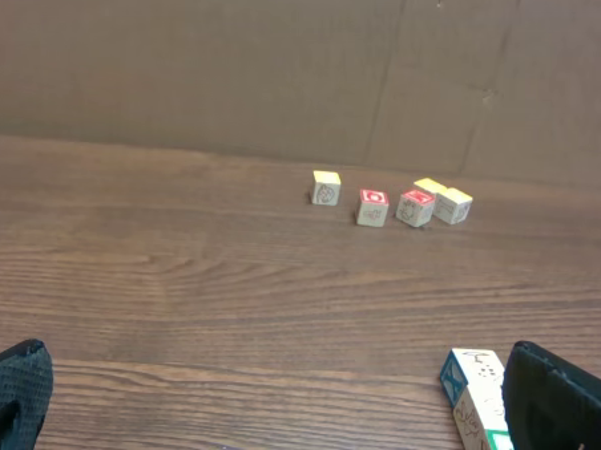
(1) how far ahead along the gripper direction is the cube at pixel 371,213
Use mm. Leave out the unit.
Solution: 361
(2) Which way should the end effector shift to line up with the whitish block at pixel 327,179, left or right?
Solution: right
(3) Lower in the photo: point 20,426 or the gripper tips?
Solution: point 20,426
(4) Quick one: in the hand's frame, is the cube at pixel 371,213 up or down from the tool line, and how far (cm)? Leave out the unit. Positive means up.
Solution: -13.9
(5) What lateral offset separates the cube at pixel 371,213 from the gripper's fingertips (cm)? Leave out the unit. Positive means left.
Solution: -11.1
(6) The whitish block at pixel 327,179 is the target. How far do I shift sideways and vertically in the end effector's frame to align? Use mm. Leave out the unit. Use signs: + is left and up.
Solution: [-65, -116]
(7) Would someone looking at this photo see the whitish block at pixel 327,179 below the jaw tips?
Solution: no
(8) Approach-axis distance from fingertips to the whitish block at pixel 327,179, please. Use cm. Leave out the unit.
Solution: 40.2
